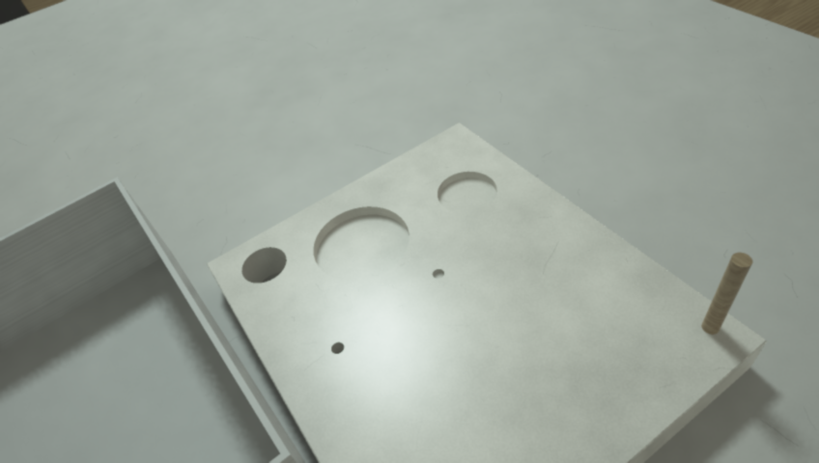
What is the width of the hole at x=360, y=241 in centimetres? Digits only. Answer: 5.4
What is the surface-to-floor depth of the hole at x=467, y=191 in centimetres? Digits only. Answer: 0.5
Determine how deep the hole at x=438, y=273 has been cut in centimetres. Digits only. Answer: 0.3
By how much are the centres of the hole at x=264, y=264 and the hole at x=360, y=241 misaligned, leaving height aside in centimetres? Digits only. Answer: 5.5
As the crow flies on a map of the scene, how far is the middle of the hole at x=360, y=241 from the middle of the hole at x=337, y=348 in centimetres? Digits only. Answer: 6.7
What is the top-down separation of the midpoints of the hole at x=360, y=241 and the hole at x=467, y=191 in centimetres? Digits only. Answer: 6.8
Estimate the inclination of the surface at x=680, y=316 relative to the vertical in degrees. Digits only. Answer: 90
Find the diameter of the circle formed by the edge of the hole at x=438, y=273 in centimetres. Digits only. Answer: 0.6
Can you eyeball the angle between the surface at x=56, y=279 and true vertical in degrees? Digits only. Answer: 0
